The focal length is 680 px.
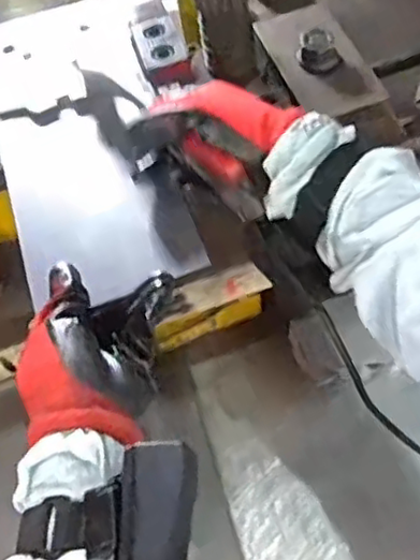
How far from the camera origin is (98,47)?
576mm

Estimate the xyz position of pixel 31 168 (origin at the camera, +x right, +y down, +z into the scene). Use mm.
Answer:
(-136, -86, 522)

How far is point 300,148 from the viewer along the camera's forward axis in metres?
0.393

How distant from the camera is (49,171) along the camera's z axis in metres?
0.519

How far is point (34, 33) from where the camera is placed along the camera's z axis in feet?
2.034

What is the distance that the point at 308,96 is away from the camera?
24.71 inches

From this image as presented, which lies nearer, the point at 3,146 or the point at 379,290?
the point at 379,290

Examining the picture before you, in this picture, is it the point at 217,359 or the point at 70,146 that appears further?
the point at 217,359

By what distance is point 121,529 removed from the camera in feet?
1.088

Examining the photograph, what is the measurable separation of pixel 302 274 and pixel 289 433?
0.250 metres

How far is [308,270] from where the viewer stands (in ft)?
1.362

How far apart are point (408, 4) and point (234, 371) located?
22.52 inches

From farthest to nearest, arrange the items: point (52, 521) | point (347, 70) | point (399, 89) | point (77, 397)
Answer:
point (399, 89), point (347, 70), point (77, 397), point (52, 521)

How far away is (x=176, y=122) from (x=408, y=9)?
1.984ft

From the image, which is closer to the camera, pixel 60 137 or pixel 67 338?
pixel 67 338

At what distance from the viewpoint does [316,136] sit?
1.285ft

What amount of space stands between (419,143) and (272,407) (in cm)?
26.8

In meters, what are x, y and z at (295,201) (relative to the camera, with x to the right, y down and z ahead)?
(0.052, -0.048, 0.411)

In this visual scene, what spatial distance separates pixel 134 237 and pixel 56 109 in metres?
0.143

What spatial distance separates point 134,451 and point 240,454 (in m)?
0.297

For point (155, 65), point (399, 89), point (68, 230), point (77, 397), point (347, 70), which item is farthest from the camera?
point (399, 89)

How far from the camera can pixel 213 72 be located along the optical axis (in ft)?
1.979

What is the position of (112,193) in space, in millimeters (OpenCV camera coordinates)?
(-72, -64, 502)
